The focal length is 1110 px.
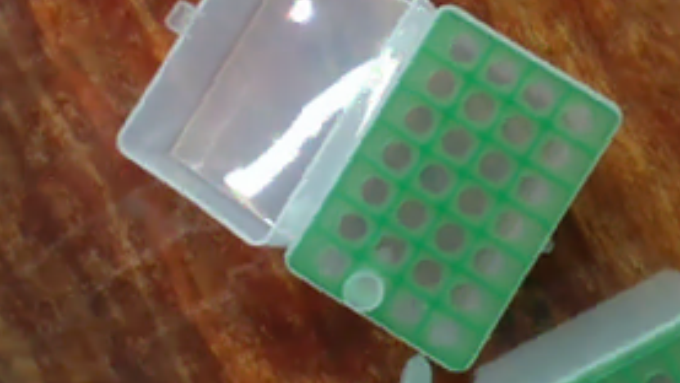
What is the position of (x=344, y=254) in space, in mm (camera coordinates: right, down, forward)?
(1, 18, 319)

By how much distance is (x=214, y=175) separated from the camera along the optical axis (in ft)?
1.35

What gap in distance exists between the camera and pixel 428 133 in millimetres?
316

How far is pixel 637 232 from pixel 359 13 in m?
0.13

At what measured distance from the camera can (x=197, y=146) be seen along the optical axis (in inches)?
16.22

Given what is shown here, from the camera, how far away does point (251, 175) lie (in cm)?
41.1

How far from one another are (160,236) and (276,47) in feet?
0.26

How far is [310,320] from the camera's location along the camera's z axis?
1.330 ft

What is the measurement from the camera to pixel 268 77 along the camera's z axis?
0.41 meters

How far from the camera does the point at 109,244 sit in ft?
1.34

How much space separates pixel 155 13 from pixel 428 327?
0.16 meters

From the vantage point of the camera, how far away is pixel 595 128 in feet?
1.03

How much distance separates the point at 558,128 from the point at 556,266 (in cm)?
8.9

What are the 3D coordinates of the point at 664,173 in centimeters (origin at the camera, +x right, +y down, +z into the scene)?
(11.5, -0.6, 38.6)

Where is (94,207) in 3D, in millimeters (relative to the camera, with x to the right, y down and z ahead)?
(-88, 5, 410)

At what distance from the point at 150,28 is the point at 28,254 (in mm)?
93

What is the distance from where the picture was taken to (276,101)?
0.41 metres

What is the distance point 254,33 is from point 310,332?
0.366ft
